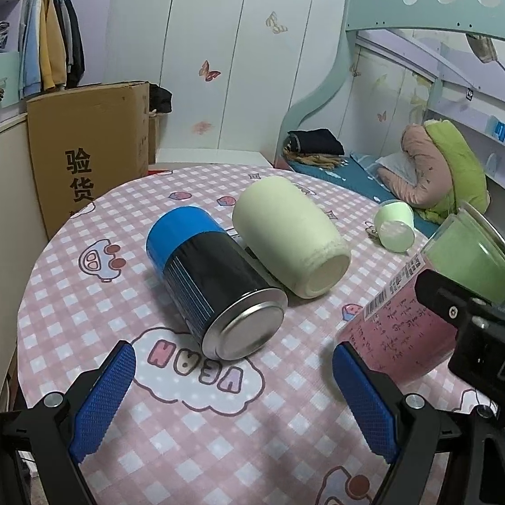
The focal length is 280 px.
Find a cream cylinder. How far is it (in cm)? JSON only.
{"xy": [282, 226], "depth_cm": 22.5}
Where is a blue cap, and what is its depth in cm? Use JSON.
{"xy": [180, 224], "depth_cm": 20.4}
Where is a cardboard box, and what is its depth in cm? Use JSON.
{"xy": [88, 133], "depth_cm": 80.2}
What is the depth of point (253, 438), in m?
0.148
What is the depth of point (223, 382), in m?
0.177
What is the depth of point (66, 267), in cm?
24.0
